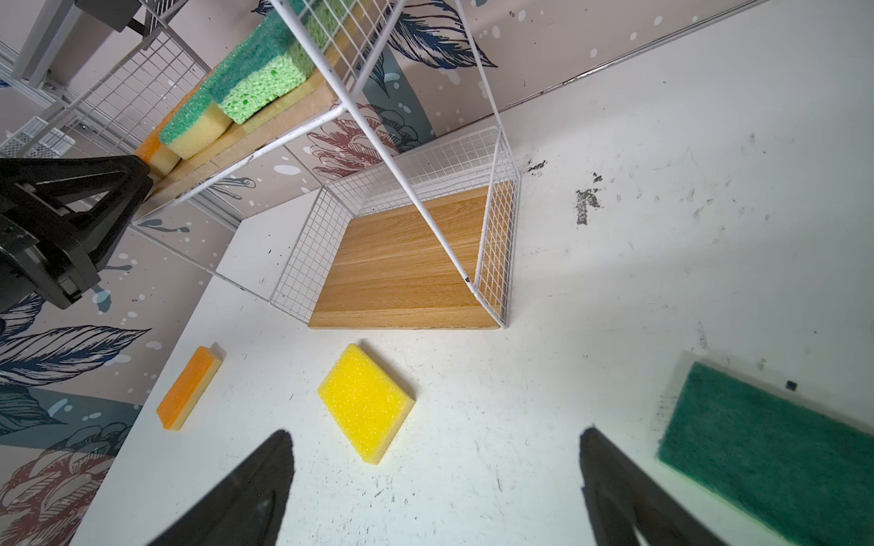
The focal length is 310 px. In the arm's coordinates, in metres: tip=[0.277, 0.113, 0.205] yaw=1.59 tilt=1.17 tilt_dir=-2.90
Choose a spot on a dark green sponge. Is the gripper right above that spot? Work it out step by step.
Dark green sponge: pixel (774, 462)
Where the gripper would land: (551, 486)
Offset right in the image ≈ 0.130 m
Offset up in the image ≈ 0.005 m
Image right, in the arm's axes = (cos(yaw), sin(yaw)) = (cos(1.59), sin(1.59)) = (-0.019, 1.000)
Image up, in the arm's axes = (-sin(yaw), cos(yaw)) = (-1.000, -0.019)
Move = offset right · image right + offset up · image up = 0.130 · (-0.019, 1.000) + 0.005 · (-1.000, -0.019) = (-0.007, 0.130) m
Goal = tip + move = (0.277, 0.113) + (-0.007, 0.130) = (0.270, 0.243) m
Distance to move = √((-0.007)² + 0.130²) = 0.130 m
Lined up (within 0.02 m)? 0.130 ≥ 0.02, so no
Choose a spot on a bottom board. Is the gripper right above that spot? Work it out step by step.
Bottom board: pixel (415, 265)
Where the gripper would land: (551, 486)
Offset right in the image ≈ -0.117 m
Offset up in the image ≈ 0.230 m
Image right, in the arm's axes = (cos(yaw), sin(yaw)) = (cos(1.59), sin(1.59)) = (-0.019, 1.000)
Image up, in the arm's axes = (-sin(yaw), cos(yaw)) = (-1.000, -0.019)
Move = offset right · image right + offset up · image up = -0.117 · (-0.019, 1.000) + 0.230 · (-1.000, -0.019) = (-0.228, -0.121) m
Goal = tip + move = (0.277, 0.113) + (-0.228, -0.121) = (0.049, -0.008) m
Distance to move = √((-0.228)² + (-0.121)²) = 0.258 m
Lined up (within 0.02 m)? 0.258 ≥ 0.02, so no
